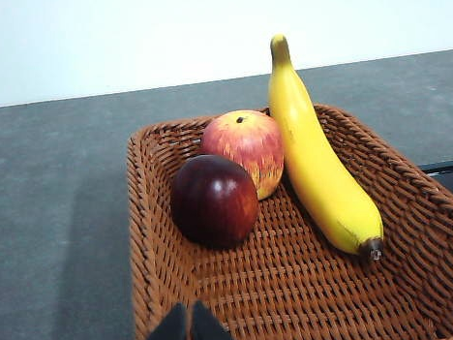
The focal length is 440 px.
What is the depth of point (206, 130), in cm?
36.2
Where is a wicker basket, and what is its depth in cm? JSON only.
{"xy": [347, 329], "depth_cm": 25.4}
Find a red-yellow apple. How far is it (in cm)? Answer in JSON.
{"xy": [245, 137], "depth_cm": 33.8}
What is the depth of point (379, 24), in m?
0.71
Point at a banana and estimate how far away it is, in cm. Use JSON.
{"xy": [340, 206], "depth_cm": 29.7}
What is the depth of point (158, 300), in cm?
21.1
